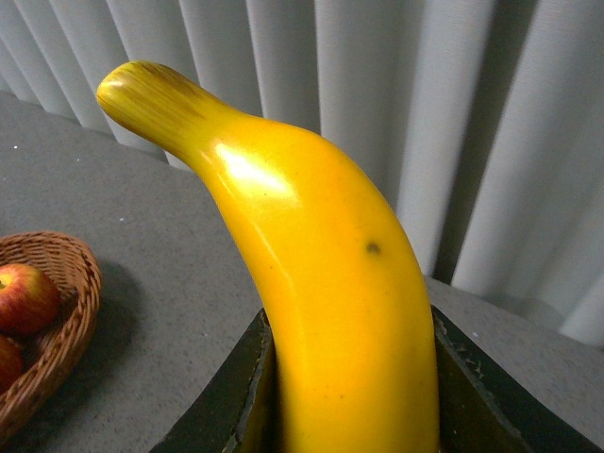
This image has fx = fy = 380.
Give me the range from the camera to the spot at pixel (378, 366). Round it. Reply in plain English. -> In camera coordinates, the spot at pixel (378, 366) has a depth of 7 cm.
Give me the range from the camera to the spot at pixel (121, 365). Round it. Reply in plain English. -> In camera coordinates, the spot at pixel (121, 365) has a depth of 38 cm.
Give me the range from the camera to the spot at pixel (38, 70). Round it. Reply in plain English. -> In camera coordinates, the spot at pixel (38, 70) has a depth of 76 cm.
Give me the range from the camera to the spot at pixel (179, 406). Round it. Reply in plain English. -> In camera coordinates, the spot at pixel (179, 406) has a depth of 35 cm.
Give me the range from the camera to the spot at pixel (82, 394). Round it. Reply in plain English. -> In camera coordinates, the spot at pixel (82, 394) has a depth of 36 cm.
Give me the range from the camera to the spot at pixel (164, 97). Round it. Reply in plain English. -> In camera coordinates, the spot at pixel (164, 97) has a depth of 9 cm.
